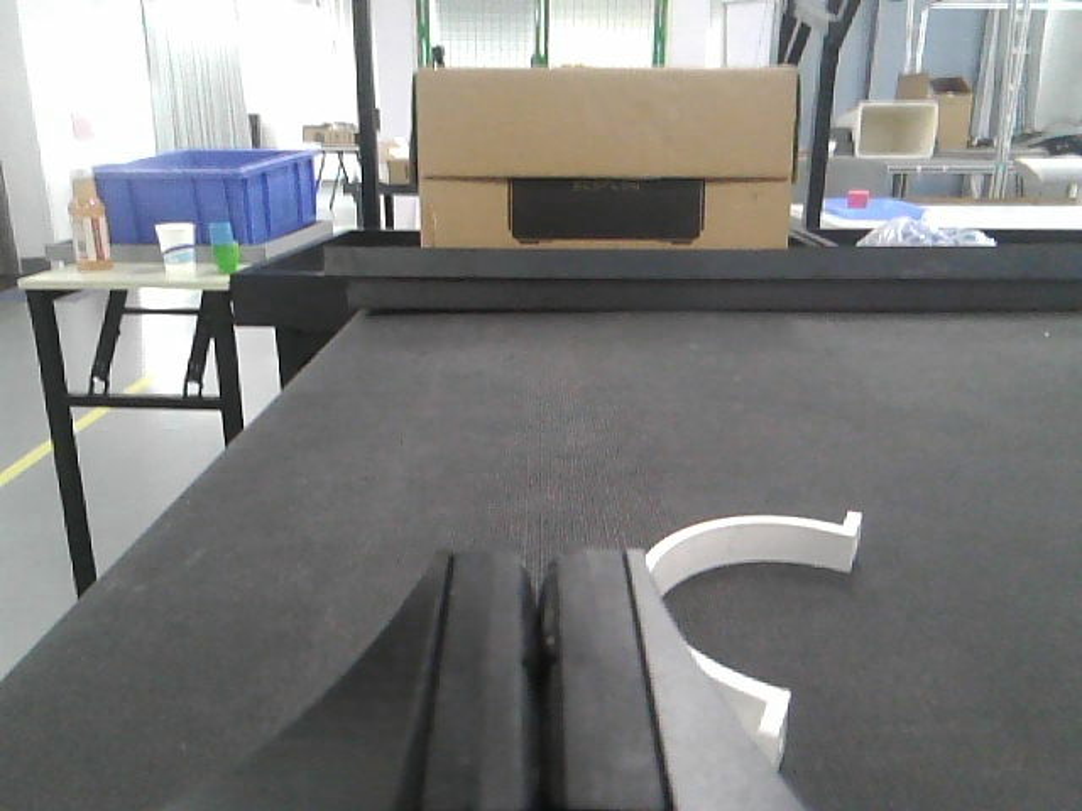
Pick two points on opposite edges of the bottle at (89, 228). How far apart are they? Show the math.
Actual span ≈ 16.5 cm
Edge pixels: (82, 171), (94, 265)
Span in pixels = √((94 - 82)² + (265 - 171)²) = 95 px
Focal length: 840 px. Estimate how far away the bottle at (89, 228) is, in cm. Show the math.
Distance from the camera = focal length · actual span / span in pixels = 840 · 16.5 / 95 = 145.9 cm
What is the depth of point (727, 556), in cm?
45.9
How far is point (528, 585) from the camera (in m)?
0.102
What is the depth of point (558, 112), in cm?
100.1
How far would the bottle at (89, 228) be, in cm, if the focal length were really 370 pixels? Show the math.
Distance from the camera = focal length · actual span / span in pixels = 370 · 16.5 / 95 = 64.3 cm
